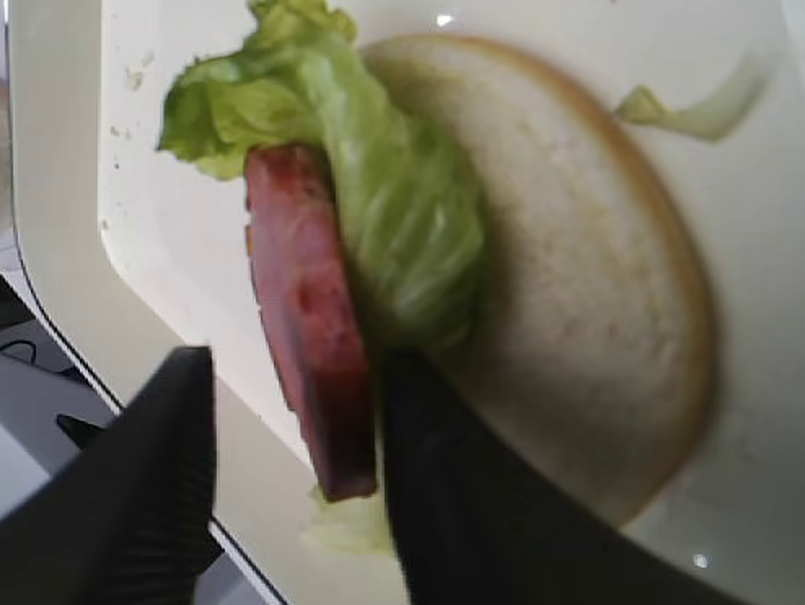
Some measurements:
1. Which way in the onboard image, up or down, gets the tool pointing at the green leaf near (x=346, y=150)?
Up
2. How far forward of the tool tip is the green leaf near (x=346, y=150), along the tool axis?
0.011 m
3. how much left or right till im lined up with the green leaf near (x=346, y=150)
Right: 0.007 m
